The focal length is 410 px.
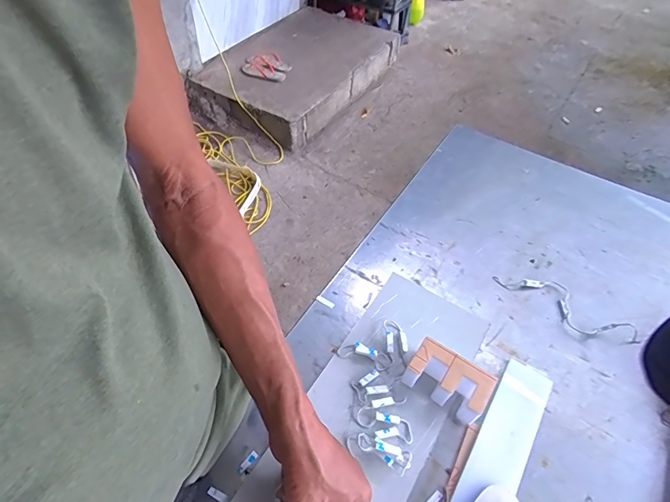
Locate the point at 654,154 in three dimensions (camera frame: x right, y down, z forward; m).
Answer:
(1.605, -0.489, 2.254)

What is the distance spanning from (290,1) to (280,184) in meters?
1.19

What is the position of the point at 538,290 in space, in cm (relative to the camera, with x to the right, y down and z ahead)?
(27.3, 5.5, 58.9)

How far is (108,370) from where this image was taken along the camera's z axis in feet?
0.72

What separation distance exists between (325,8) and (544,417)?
247.5 centimetres

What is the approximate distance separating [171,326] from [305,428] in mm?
144

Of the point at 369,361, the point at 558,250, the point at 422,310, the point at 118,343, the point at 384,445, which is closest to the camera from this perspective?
the point at 118,343

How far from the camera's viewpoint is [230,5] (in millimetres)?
2030

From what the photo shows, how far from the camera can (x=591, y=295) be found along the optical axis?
23.25 inches

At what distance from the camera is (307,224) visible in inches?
65.52

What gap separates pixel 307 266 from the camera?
152.6cm

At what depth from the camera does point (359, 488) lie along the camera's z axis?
350 mm

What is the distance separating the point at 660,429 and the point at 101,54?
2.064 ft

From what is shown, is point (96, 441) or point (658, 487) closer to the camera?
point (96, 441)

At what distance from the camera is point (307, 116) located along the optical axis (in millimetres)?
1878

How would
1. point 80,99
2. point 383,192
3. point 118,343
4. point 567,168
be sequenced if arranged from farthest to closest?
point 383,192, point 567,168, point 118,343, point 80,99

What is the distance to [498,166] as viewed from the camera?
0.74 m

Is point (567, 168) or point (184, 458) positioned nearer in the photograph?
point (184, 458)

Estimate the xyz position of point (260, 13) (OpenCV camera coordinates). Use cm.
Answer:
(-39.7, -124.5, 211.8)

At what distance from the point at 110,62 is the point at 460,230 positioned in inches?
21.13

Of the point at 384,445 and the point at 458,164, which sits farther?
the point at 458,164

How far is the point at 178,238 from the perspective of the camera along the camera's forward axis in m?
0.35

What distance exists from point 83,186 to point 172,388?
138 mm
